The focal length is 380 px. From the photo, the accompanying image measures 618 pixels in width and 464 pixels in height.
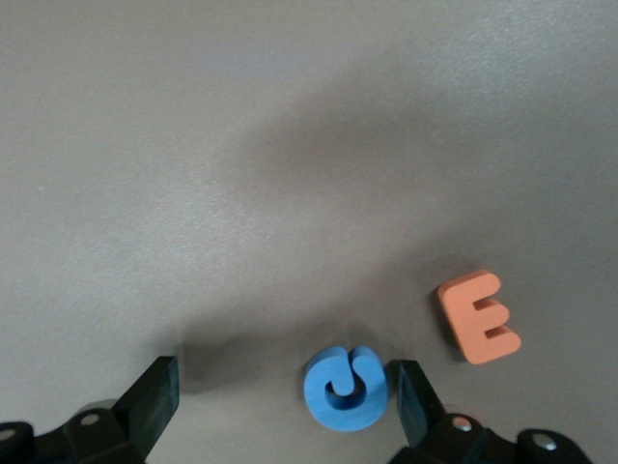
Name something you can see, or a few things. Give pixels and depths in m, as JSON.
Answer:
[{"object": "orange letter", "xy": [479, 317], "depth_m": 0.135}, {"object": "blue letter", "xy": [346, 387], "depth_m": 0.142}]

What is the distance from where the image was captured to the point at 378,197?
13.9 cm

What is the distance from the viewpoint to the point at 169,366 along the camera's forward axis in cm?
14.2

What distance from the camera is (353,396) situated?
0.146 metres

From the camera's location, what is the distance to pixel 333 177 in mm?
138

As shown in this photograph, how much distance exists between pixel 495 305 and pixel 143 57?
0.513 ft

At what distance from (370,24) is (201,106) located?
0.220 ft

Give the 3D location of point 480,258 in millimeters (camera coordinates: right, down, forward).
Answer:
(63, 8, 140)

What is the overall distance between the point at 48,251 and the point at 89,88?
0.214 ft

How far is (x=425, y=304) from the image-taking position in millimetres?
143

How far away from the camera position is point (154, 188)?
0.142m

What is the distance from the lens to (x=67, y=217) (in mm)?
145

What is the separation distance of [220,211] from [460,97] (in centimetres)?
9.7

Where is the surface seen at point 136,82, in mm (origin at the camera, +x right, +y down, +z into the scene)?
(-65, -56, 137)

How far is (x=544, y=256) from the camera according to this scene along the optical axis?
13.9 centimetres
